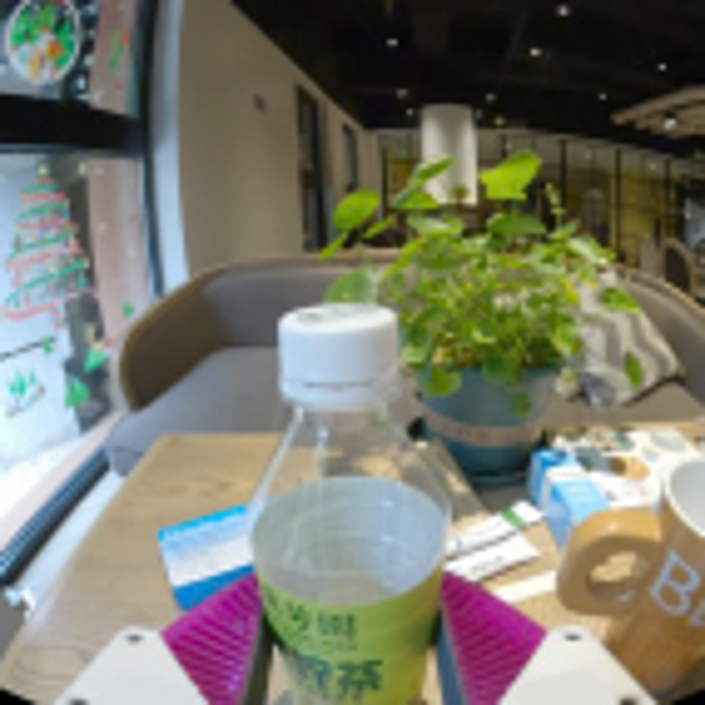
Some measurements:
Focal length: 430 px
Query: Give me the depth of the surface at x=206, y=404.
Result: 1.041m.
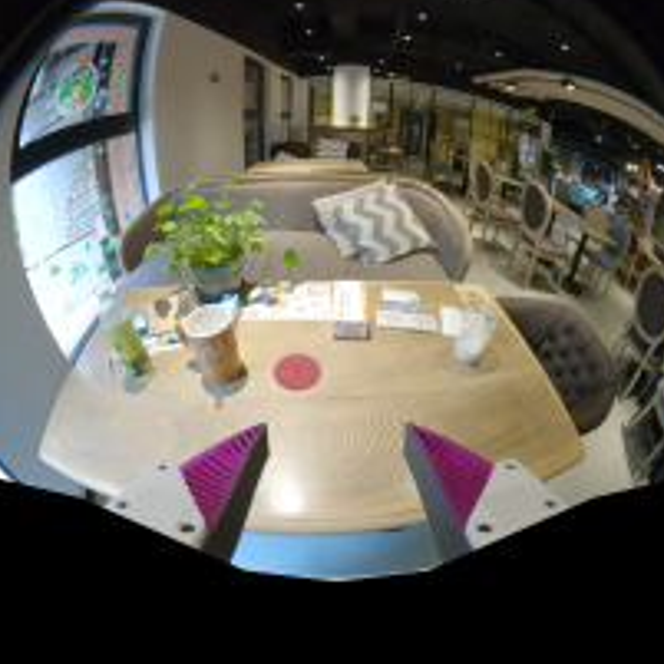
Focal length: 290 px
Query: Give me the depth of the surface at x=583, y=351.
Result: 0.710m.
